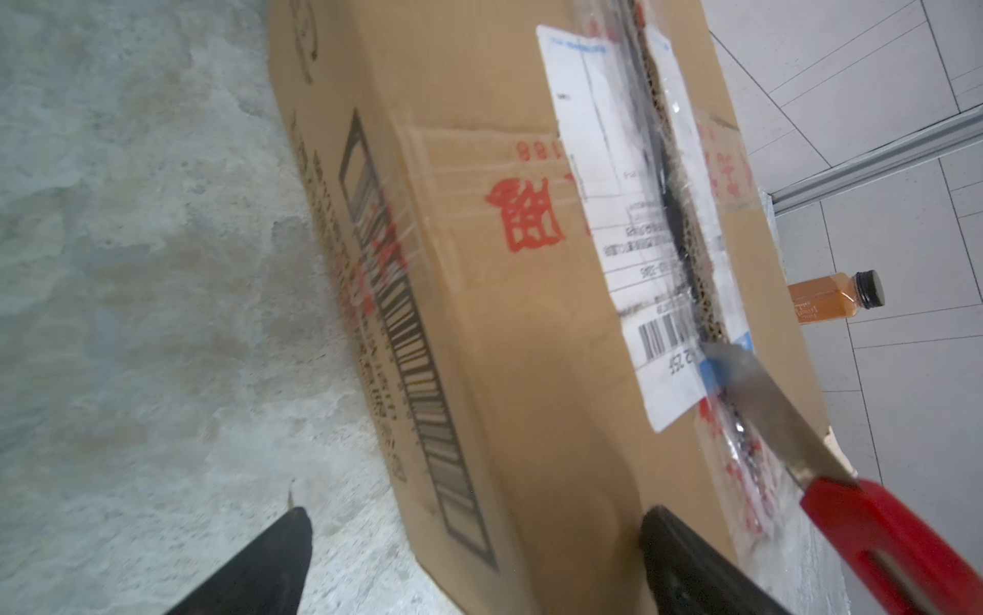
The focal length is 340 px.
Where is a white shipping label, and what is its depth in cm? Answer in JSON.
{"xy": [602, 139], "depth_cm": 11.2}
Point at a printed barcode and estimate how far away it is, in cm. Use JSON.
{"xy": [663, 331], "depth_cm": 11.3}
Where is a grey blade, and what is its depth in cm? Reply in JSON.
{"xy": [755, 395], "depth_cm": 12.3}
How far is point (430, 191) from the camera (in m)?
0.080
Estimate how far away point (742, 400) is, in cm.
12.6
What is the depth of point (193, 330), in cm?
15.3
